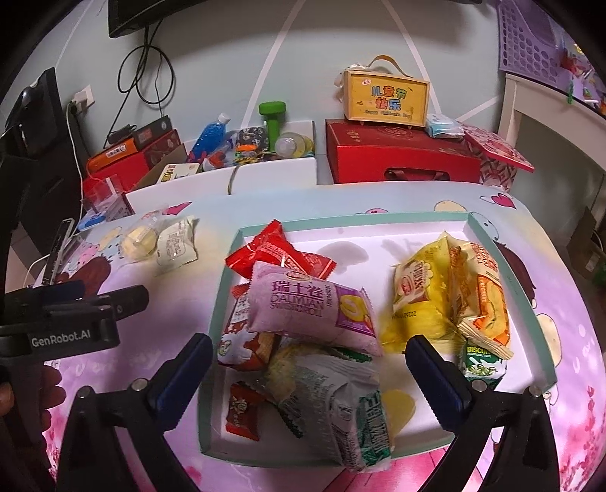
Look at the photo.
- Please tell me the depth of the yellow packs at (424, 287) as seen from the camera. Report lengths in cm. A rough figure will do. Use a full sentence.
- The camera's distance to the yellow packs at (424, 287) comes out to 15 cm.
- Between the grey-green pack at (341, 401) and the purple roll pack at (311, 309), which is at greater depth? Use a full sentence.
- Comparing how far the grey-green pack at (341, 401) and the purple roll pack at (311, 309) are from the camera, the farther is the purple roll pack.
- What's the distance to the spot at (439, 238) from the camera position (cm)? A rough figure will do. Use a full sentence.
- The depth of the spot at (439, 238) is 18 cm.
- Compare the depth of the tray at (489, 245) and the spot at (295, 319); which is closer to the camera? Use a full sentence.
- Looking at the tray at (489, 245) and the spot at (295, 319), the camera sits closer to the spot at (295, 319).
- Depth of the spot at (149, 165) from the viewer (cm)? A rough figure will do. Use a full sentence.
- The scene depth at the spot at (149, 165) is 45 cm.
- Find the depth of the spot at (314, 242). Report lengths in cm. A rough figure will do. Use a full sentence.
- The spot at (314, 242) sits 27 cm from the camera.
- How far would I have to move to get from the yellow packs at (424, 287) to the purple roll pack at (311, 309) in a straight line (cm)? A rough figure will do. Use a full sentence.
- The vector from the yellow packs at (424, 287) to the purple roll pack at (311, 309) has a length of 8 cm.
